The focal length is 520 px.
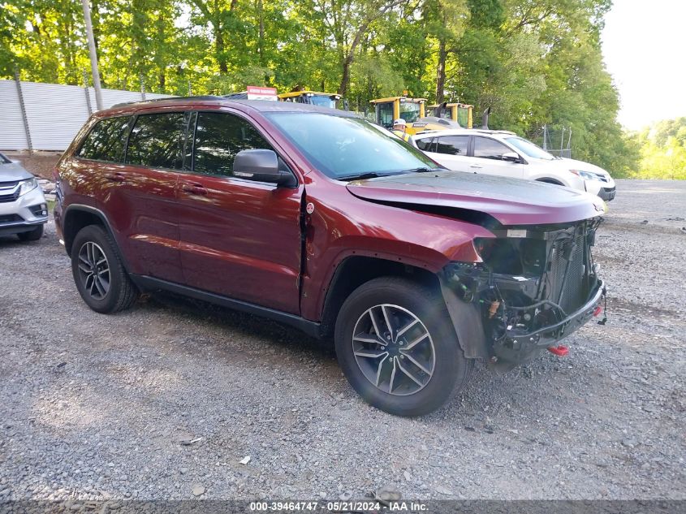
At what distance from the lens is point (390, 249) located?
2.95 meters

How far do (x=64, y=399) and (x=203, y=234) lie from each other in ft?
4.75

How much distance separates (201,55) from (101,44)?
17.7 ft

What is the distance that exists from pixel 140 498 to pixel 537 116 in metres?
43.5

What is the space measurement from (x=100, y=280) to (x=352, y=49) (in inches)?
1129

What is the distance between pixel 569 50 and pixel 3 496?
44.1 metres

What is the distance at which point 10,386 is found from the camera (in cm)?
352

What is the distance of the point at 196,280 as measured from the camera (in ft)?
13.4

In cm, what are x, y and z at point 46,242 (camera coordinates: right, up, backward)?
(-489, 24, -850)

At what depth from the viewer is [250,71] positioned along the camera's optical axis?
25750 millimetres

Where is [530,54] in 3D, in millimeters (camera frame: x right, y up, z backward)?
(12530, 13506, -34438)

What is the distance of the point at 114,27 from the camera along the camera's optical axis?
987 inches

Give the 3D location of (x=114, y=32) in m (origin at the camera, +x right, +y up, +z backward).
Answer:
(-11.20, 11.00, -25.22)

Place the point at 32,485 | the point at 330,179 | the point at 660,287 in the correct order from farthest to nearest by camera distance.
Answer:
the point at 660,287
the point at 330,179
the point at 32,485

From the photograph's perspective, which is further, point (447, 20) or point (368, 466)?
point (447, 20)

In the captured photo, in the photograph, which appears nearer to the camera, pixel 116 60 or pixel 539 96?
pixel 116 60

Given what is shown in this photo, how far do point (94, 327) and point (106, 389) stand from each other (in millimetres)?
1328

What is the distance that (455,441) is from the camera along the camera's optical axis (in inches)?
115

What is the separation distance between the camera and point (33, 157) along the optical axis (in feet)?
58.7

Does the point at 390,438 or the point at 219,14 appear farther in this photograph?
the point at 219,14

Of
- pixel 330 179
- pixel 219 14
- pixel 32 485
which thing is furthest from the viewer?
pixel 219 14

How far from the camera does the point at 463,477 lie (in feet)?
8.52

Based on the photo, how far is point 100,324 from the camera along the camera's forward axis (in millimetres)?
4719
